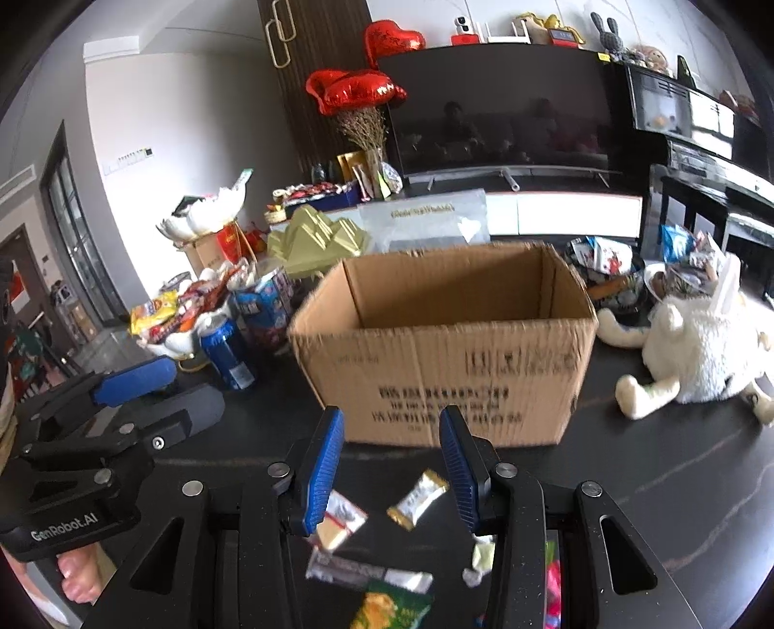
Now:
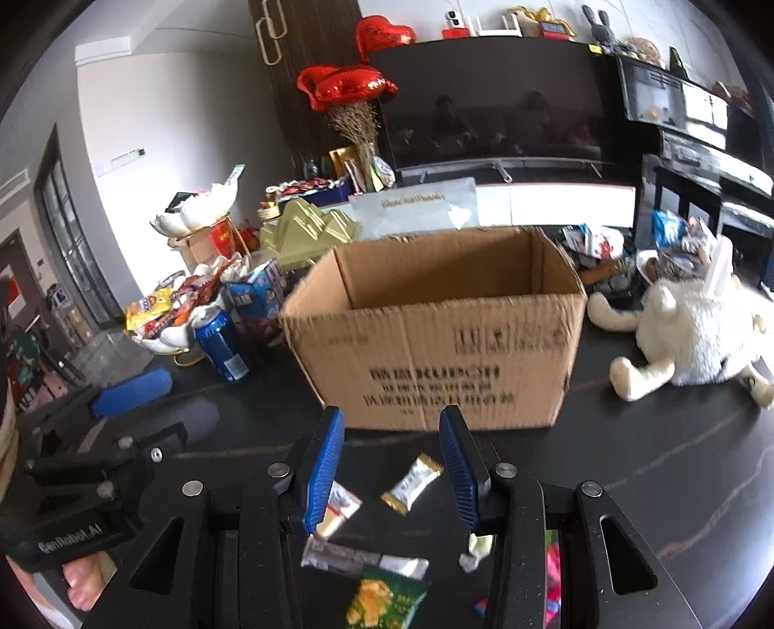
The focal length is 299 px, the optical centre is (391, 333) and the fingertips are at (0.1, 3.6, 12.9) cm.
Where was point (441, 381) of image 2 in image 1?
[450, 401]
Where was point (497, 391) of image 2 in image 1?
[505, 411]
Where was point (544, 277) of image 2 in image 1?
[554, 296]
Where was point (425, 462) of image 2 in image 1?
[431, 478]
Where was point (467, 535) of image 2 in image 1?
[471, 550]
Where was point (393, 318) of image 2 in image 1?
[404, 340]
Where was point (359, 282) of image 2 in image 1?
[368, 296]
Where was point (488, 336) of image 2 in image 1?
[499, 360]
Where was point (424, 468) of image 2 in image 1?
[430, 484]
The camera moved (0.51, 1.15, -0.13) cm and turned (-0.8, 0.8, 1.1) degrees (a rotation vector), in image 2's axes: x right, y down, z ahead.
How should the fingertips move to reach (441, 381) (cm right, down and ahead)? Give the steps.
In image 1: (450, 401)
Lens distortion: too large to triangulate
Depth: about 23.0 cm
Right of the camera: about 4.0 cm
Down from the camera: about 3.8 cm
Offset = (right, down, depth) - fingertips = (4.0, 3.8, 23.0) - (0.1, 3.6, 12.9) = (3.9, 0.2, 10.1) cm
If I closed now, would that point be between the fingertips? no
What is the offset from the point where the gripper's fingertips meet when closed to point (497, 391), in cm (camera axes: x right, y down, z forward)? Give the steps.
In image 1: (505, 411)
Lens distortion: too large to triangulate
Depth: about 22.7 cm
Right of the camera: about 8.6 cm
Down from the camera: about 4.7 cm
Offset = (right, down, depth) - fingertips = (8.6, 4.7, 22.7) - (0.1, 3.6, 12.9) = (8.5, 1.1, 9.8) cm
If I closed now, would that point be between the fingertips? no
